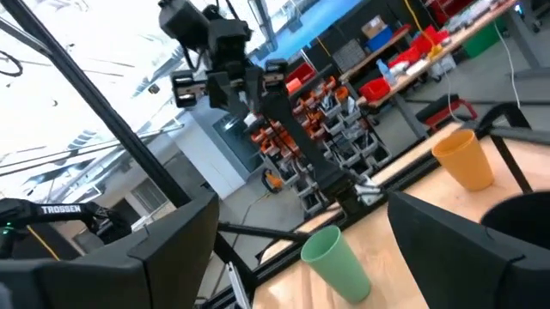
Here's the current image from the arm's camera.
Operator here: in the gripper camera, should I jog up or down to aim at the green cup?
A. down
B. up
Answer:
A
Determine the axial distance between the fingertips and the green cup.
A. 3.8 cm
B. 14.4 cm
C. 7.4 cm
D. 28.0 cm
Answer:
D
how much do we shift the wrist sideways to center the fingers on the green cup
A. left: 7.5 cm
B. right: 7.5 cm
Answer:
B
